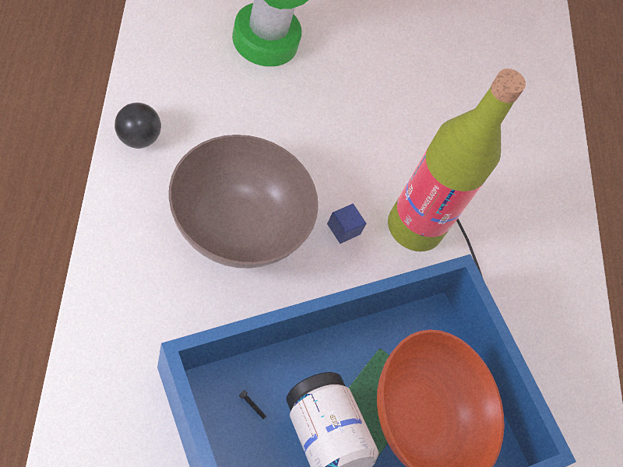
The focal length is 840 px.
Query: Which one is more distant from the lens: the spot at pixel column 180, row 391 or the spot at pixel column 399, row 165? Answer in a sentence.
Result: Of the spot at pixel column 180, row 391 and the spot at pixel column 399, row 165, the more remote from the camera is the spot at pixel column 399, row 165.
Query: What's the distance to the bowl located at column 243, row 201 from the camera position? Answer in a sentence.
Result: Measured from the camera, the bowl located at column 243, row 201 is 105.4 centimetres away.
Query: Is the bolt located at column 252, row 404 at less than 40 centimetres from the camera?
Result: No
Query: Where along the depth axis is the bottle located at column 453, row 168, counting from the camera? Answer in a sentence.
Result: The depth at the bottle located at column 453, row 168 is 92.0 centimetres.
